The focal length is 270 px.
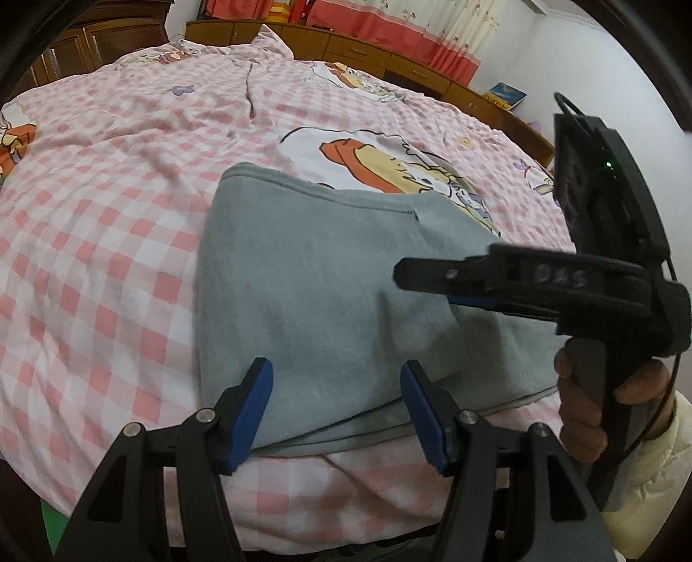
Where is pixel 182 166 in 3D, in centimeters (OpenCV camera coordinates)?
(-15.0, -12.6, 20.6)

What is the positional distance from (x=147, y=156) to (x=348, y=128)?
0.32 meters

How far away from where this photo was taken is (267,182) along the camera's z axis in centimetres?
15.4

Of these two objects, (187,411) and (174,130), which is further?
(174,130)

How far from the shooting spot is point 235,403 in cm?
8.1

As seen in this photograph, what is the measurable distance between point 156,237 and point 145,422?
11.2 cm

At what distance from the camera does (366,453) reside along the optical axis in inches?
4.93

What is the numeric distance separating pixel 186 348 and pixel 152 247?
69mm

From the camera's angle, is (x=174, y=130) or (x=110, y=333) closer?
(x=110, y=333)

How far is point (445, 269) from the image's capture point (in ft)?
0.36

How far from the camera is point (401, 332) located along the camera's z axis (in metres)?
0.15

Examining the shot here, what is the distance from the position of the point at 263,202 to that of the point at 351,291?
0.07 meters

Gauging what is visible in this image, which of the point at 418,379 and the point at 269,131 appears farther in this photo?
the point at 269,131

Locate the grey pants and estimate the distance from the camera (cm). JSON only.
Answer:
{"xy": [329, 277], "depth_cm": 15.1}

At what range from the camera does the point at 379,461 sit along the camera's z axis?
0.12 metres

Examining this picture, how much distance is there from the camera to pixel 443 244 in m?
0.21

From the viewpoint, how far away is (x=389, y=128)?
406mm

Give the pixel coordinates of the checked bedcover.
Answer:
(108, 208)

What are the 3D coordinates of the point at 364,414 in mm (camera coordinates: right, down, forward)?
(16, 65, 133)
